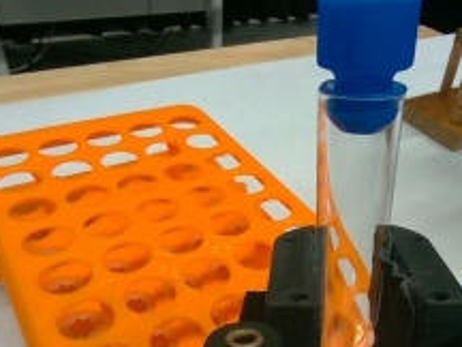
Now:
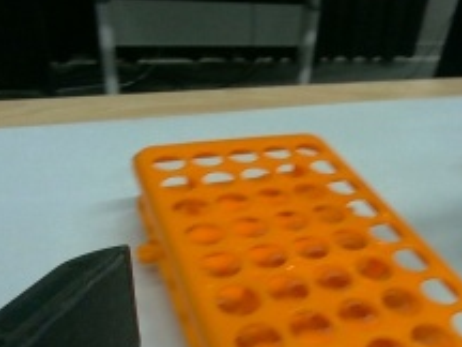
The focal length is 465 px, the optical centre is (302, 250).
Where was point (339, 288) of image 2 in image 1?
[214, 283]
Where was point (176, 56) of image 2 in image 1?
[74, 32]
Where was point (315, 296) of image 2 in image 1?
[184, 298]
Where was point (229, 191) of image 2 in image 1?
[84, 184]
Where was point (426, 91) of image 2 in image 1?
hidden
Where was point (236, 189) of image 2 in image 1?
[93, 180]
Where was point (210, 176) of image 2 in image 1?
[61, 168]
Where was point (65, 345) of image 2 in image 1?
on the gripper
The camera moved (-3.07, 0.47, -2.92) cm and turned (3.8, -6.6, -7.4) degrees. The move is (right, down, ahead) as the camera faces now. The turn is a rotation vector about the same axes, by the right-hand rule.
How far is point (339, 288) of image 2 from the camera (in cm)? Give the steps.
Same point in image 1: (214, 283)
Lens distortion: small
With the camera's turn undone = (214, 283) rotated by (-3.8, 6.6, 7.4) degrees = (263, 305)
Shift in x = 263 - 339 = -76 px
Pixels from centre = 263 - 302 = -39 px
Depth = (focal length * move right - pixels from centre * move ahead) / shift = (465 * (-3.07) - (-39) * (-2.92)) / (-76) = (-1427.55 - 113.88) / (-76) = -1541.43 / (-76) = 20.3 cm
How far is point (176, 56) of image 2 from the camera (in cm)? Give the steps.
Same point in image 1: (74, 32)
Lens distortion: small
With the camera's turn undone = (74, 32) rotated by (-3.8, 6.6, 7.4) degrees = (168, 55)
Shift in x = 168 - 176 = -8 px, too small to triangulate
Depth ~ 213.5 cm
